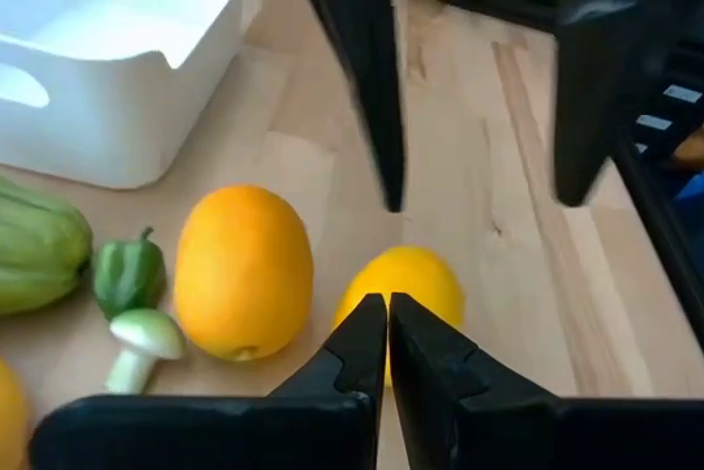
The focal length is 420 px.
Someone faces the lens and wants the small green pepper @ (129, 268). Starting from the orange fruit @ (411, 272), which way should they reach, their right or left? right
If I poke the right side of the small green pepper @ (129, 268), as seen in the image, does it move closer to the orange fruit @ (411, 272)? no
